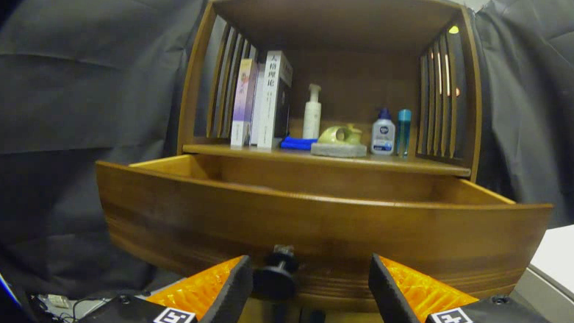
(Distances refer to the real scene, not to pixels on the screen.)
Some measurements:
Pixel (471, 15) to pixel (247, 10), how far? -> 161.0 cm
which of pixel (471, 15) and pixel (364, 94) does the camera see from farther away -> Pixel (471, 15)
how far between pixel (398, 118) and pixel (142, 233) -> 62.2 cm
